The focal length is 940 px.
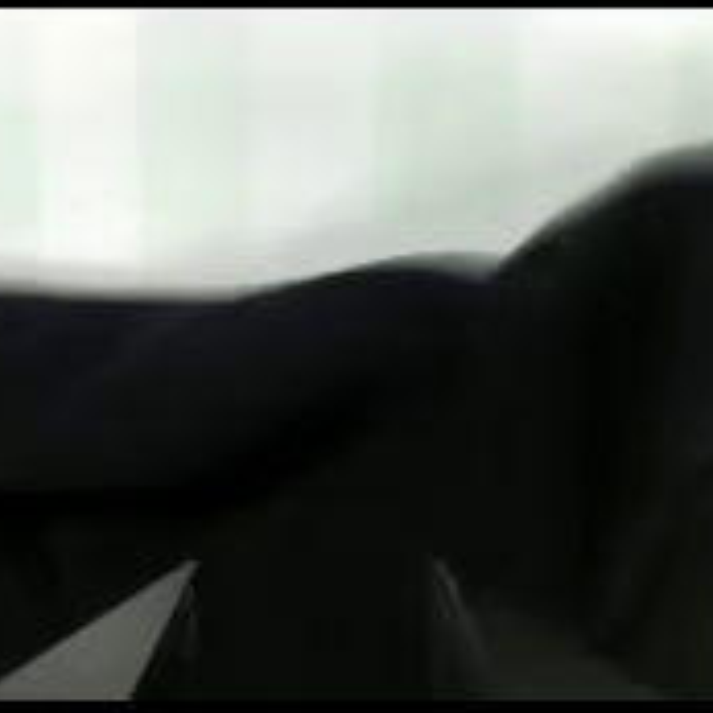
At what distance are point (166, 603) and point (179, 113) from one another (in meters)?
0.178

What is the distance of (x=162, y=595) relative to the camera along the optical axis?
170mm

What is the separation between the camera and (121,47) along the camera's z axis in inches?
11.95

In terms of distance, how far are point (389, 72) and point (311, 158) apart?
3.2 cm

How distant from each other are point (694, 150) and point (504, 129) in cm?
4.8

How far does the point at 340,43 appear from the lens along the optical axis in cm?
27.9

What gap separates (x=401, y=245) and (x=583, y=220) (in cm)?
5.0

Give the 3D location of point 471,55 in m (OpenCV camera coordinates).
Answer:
(0.031, -0.082, 0.265)

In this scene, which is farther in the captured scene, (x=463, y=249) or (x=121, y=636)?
(x=463, y=249)

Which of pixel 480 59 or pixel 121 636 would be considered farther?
pixel 480 59

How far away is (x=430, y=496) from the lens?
0.871 ft

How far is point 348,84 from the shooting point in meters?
0.277

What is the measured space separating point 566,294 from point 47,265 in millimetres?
169

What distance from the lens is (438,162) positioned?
10.48 inches

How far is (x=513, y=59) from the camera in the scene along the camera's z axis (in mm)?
261

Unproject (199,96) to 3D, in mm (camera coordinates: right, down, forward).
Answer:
(-48, -80, 293)

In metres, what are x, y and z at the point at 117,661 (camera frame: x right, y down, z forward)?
(-0.036, 0.046, 0.139)

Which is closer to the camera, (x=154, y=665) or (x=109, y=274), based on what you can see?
(x=154, y=665)

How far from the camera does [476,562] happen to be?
26.2cm

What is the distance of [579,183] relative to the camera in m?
0.255

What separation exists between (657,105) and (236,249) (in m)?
0.123
